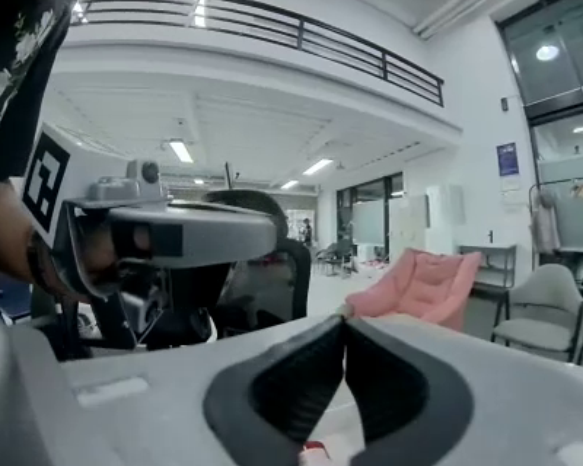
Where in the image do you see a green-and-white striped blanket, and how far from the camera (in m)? can't see any green-and-white striped blanket
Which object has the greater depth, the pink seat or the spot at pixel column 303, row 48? the spot at pixel column 303, row 48
